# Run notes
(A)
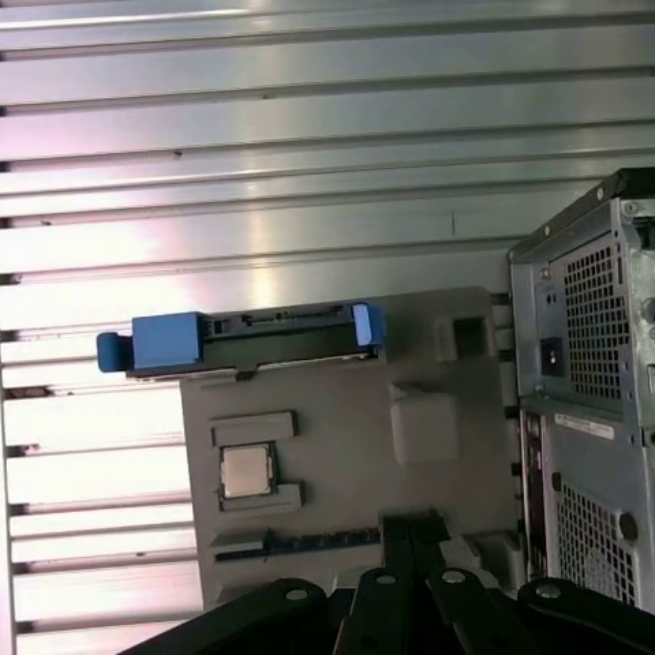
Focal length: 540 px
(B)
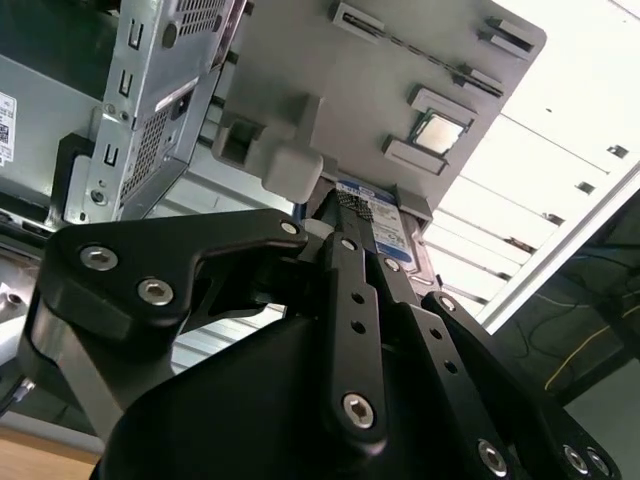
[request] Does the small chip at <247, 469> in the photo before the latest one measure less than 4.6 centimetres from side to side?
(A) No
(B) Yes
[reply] (B) Yes
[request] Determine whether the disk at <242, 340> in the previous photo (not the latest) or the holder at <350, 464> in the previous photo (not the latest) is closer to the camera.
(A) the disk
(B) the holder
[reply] (A) the disk
